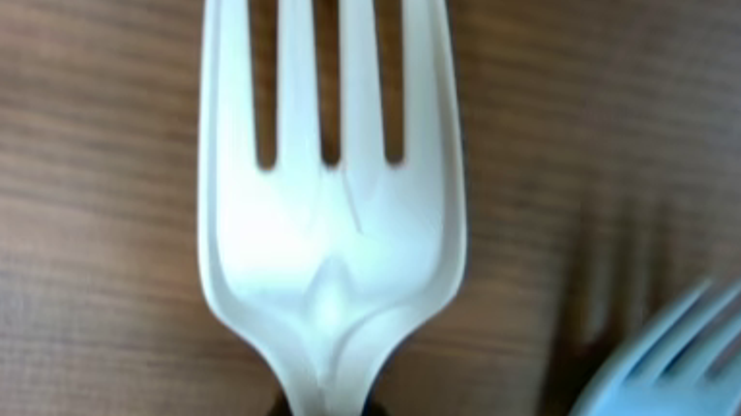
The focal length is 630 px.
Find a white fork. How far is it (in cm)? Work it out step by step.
Position in the image: (329, 240)
Endpoints: (200, 208), (463, 208)
Size in pixels = 463 - 200 = 263 px
True size ≈ 3.4 cm
Distance from the camera = focal length × true size / size in pixels = 630 × 3.4 / 263 = 8.1 cm
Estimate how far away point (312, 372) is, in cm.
8.8
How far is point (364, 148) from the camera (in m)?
0.08
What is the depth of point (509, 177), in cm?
8.1
